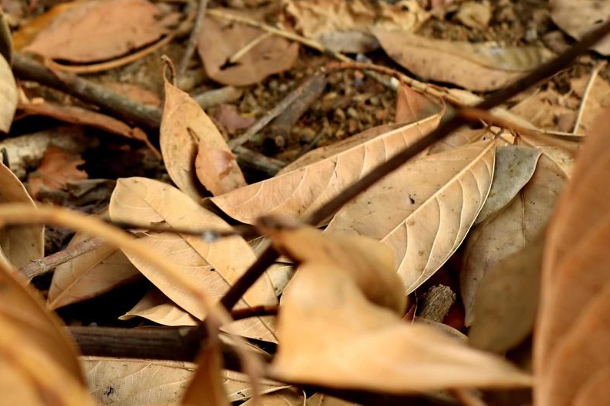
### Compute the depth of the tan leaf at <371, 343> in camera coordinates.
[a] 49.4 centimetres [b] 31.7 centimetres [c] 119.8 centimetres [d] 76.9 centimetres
a

